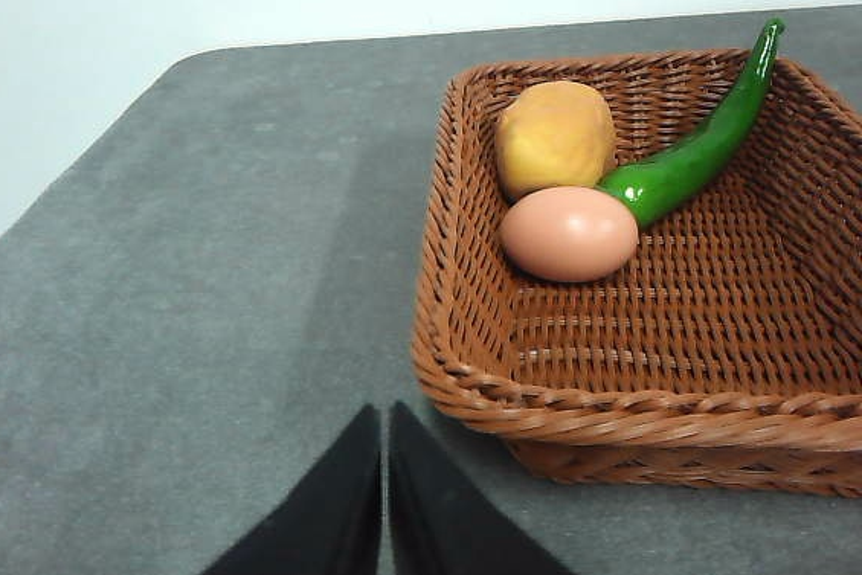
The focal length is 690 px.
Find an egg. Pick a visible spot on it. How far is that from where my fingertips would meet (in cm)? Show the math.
Where the fingertips would meet: at (390, 423), depth ≈ 12.3 cm
Egg: at (565, 234), depth ≈ 29.8 cm
Forward = object depth − fingertip depth = 29.8 − 12.3 = 17.5 cm
Right of the fingertips ≈ 7.6 cm
Down from the fingertips ≈ -3.9 cm
Total distance = √(forward² + right² + down²) = √(17.5² + 7.6² + (-3.9)²) = 19.5 cm
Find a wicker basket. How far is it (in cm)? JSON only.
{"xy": [701, 366], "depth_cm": 27.3}
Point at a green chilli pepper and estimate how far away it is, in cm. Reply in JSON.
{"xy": [653, 186], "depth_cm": 33.5}
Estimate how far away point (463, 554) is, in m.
0.08
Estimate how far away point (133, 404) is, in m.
0.30
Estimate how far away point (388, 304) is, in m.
0.34
